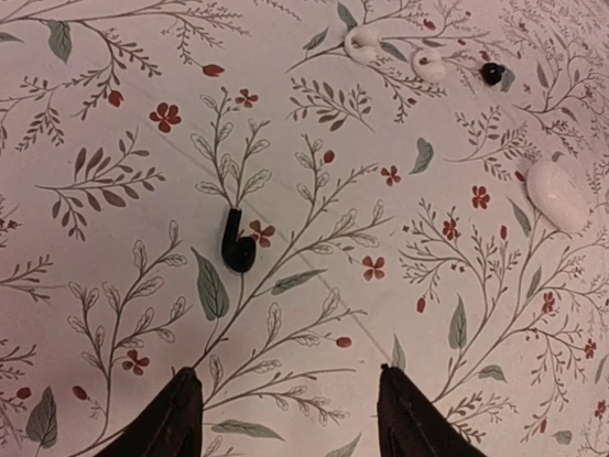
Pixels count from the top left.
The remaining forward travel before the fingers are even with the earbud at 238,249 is 7.8 cm.
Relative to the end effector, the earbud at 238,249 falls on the left.
